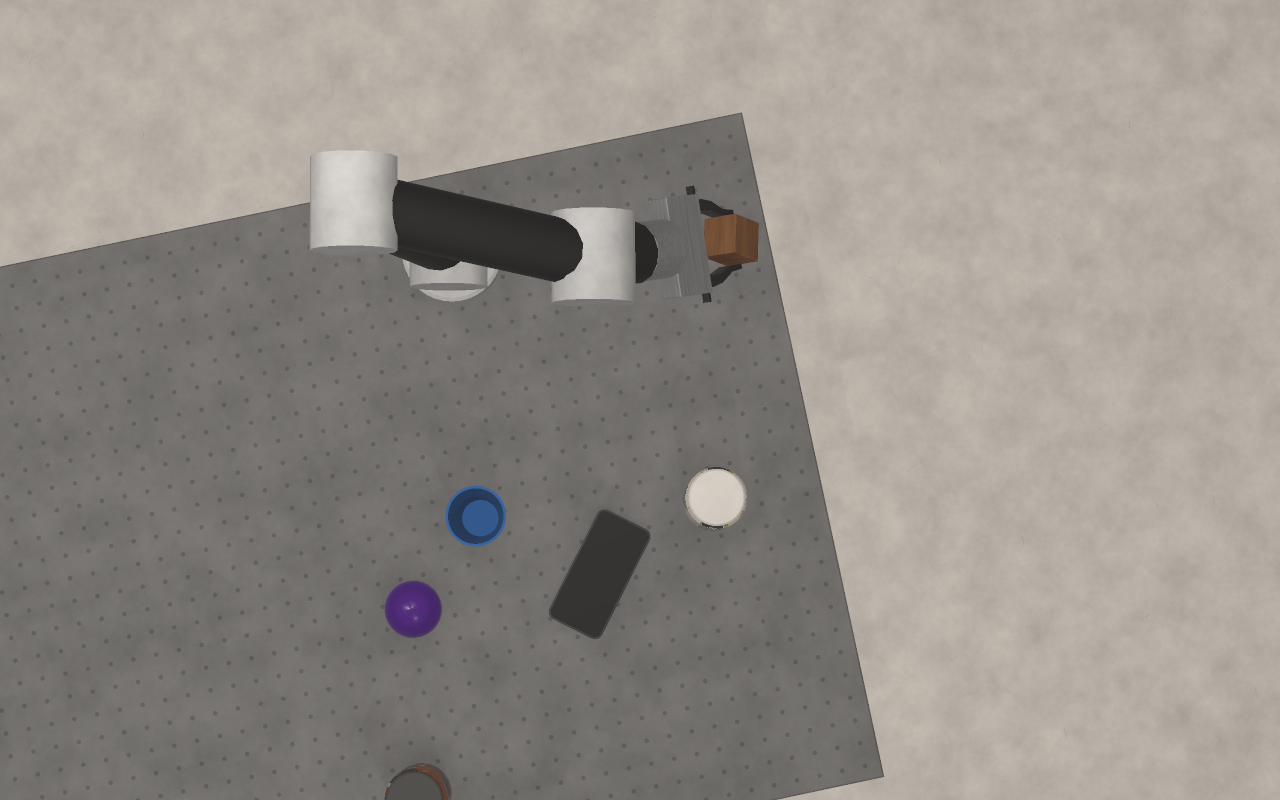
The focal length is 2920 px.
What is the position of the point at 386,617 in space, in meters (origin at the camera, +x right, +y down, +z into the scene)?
(-0.291, 0.250, 3.353)

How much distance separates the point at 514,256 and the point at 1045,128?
137.0 cm

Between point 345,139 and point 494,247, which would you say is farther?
point 345,139

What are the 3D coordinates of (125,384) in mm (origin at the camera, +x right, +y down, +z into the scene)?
(-602, -18, 3414)

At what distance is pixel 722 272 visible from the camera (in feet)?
10.681

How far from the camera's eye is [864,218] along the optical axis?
4.156 meters

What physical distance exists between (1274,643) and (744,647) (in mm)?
1061

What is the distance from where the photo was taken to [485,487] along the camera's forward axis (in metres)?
3.303

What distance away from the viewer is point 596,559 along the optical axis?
11.139 ft

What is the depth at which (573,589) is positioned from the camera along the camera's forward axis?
3393 millimetres

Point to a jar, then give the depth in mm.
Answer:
[715,498], 3256 mm

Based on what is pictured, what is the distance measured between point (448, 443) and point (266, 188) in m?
0.879

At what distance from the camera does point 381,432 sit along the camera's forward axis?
3.412 metres

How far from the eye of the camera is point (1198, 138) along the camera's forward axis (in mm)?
4165

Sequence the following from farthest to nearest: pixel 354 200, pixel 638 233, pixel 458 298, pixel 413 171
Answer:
pixel 413 171 → pixel 458 298 → pixel 638 233 → pixel 354 200

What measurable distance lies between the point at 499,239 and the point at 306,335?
491 mm

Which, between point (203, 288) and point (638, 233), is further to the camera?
point (203, 288)

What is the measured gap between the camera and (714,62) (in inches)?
164.14

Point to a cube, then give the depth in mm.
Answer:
(731,239), 3261 mm
